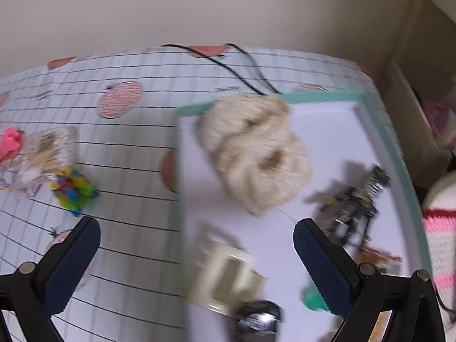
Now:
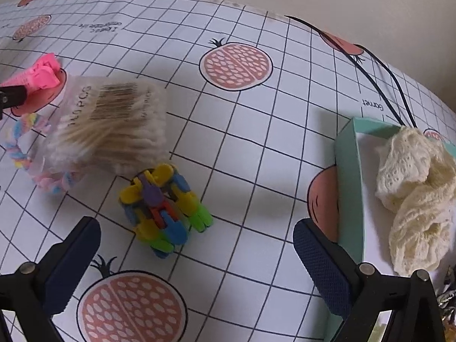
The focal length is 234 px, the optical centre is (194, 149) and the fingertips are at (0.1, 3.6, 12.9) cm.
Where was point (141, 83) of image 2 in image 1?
[58, 130]
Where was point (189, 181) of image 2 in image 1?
[87, 174]
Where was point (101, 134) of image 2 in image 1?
[43, 161]
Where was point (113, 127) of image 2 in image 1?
[47, 156]
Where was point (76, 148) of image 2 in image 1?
[32, 171]
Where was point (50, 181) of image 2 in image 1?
[23, 194]
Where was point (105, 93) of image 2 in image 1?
[42, 139]
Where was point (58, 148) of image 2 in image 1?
[24, 173]
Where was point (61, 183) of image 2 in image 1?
[28, 193]
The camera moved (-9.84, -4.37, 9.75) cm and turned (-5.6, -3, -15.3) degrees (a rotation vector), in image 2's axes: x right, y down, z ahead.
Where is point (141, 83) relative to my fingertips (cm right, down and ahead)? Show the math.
Same point in image 1: (58, 130)
Lens distortion: too large to triangulate
Estimated depth ≈ 14.7 cm
Right of the camera ≈ -3.5 cm
Down from the camera ≈ -4.4 cm
Offset = (right, down, depth) - fingertips = (-3.5, -4.4, 14.7) - (0.1, 3.6, 12.9) = (-3.6, -8.0, 1.8) cm
Between the fingers? no
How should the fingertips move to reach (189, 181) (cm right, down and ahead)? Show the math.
Same point in image 1: (87, 174)
Lens distortion: too large to triangulate
Estimated depth ≈ 14.6 cm
Right of the camera = (x - centre x) × depth / focal length = (189 - 194) × 14.6 / 234 = -0.3 cm
Down from the camera = (y - centre y) × depth / focal length = (181 - 149) × 14.6 / 234 = 2.0 cm
Offset = (right, down, depth) - fingertips = (-0.3, 2.0, 14.6) - (0.1, 3.6, 12.9) = (-0.4, -1.6, 1.7) cm
Between the fingers? no
